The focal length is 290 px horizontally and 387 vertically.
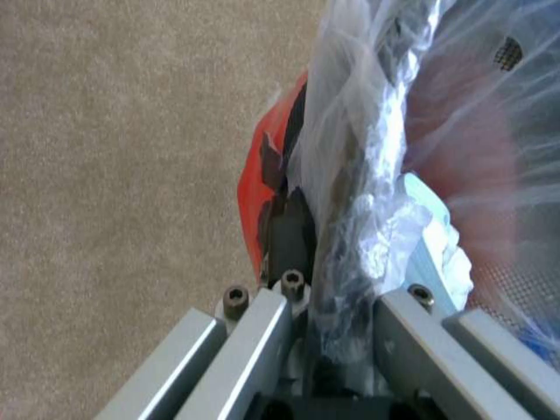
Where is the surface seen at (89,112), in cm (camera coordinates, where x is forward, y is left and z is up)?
(44.9, 30.1, 11.7)

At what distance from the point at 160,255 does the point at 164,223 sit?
41mm

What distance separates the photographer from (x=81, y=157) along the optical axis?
436 mm

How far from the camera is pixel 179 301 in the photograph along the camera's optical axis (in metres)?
0.472

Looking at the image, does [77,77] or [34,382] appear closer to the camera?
[34,382]

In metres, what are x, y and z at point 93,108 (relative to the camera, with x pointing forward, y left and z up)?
(0.453, 0.297, 0.123)

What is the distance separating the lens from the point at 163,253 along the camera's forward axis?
0.471m

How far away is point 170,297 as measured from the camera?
46.7 cm

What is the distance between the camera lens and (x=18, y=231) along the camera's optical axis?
1.283 feet

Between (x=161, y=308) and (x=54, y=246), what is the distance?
0.538 ft

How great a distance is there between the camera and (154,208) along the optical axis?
475 millimetres

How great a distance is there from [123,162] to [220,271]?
21.0 centimetres

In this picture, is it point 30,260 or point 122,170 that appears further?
point 122,170

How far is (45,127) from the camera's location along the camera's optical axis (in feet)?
1.380

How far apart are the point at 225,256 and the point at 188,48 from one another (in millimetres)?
306

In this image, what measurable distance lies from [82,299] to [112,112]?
0.225m

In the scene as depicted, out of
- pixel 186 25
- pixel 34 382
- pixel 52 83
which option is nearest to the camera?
pixel 34 382

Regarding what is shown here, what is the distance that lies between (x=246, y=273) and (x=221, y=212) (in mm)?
96

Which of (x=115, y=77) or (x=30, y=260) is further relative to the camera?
(x=115, y=77)

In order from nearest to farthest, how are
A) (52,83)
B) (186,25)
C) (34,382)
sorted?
(34,382) < (52,83) < (186,25)

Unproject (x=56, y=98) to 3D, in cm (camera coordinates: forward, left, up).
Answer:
(43.2, 34.0, 12.9)

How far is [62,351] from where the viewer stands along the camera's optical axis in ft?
1.295

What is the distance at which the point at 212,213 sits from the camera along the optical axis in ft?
1.698
